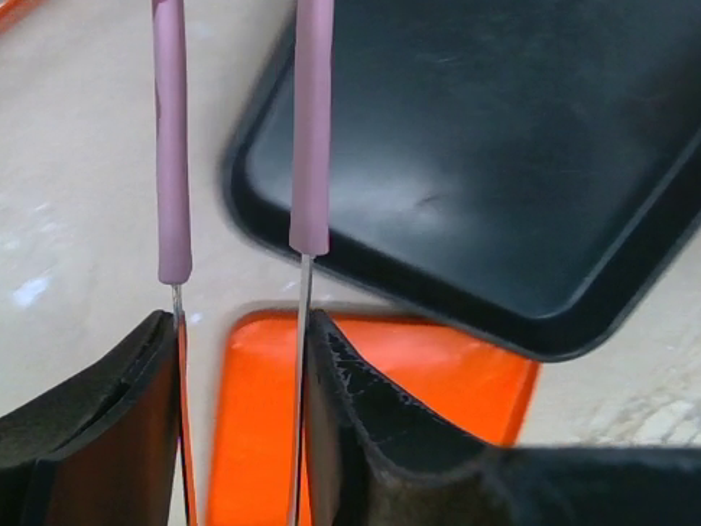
> Which edge of the photo, right or left, is the black tray at (600, 12) nearer to?
A. right
B. left
A.
> Would turning the camera left swing it toward or away from the black tray at (600, 12)?
A. toward
B. away from
B.
